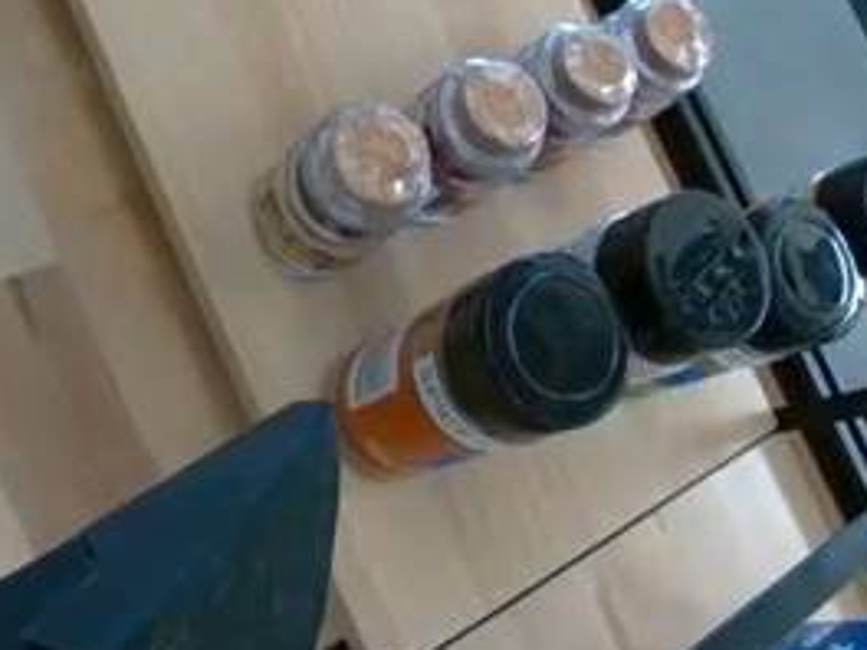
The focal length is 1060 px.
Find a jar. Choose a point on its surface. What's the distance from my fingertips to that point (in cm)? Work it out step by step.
Where the fingertips would meet: pixel (617, 445), depth: about 10.9 cm
Jar: pixel (497, 372), depth: about 24.7 cm
Ahead = object depth - fingertip depth = 24.7 - 10.9 = 13.8 cm
Right of the fingertips: about -1.4 cm
Down from the fingertips: about 0.7 cm
Total distance = sqrt(ahead^2 + right^2 + down^2) = sqrt(13.8^2 + (-1.4)^2 + 0.7^2) = 13.9 cm
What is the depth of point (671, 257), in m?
0.278
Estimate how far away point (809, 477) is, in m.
0.490
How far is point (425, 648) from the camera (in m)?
0.327
